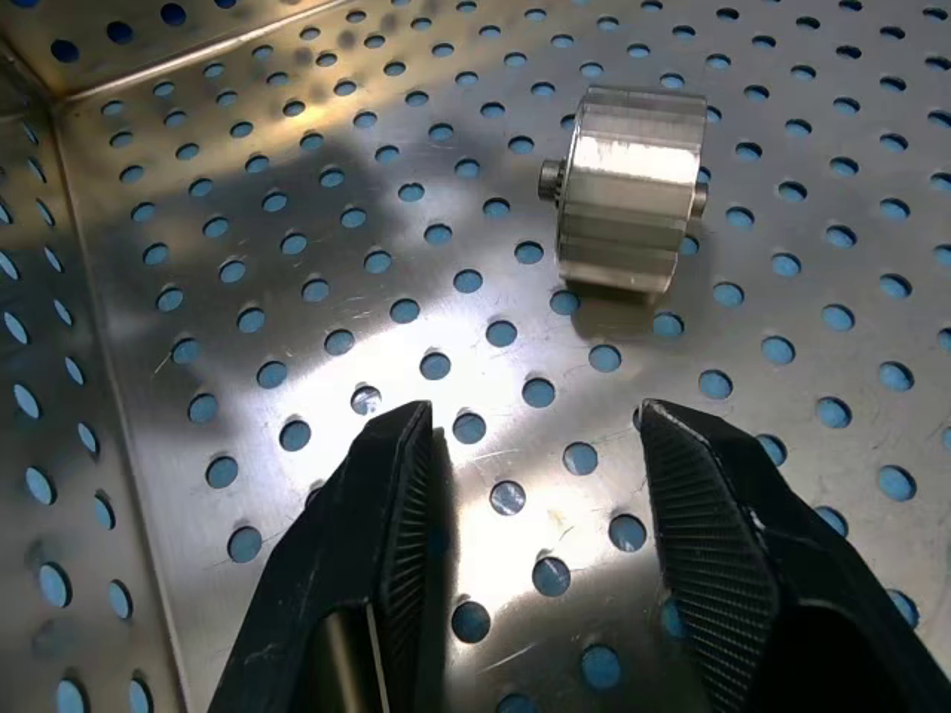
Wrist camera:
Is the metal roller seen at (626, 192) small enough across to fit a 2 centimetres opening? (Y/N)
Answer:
N
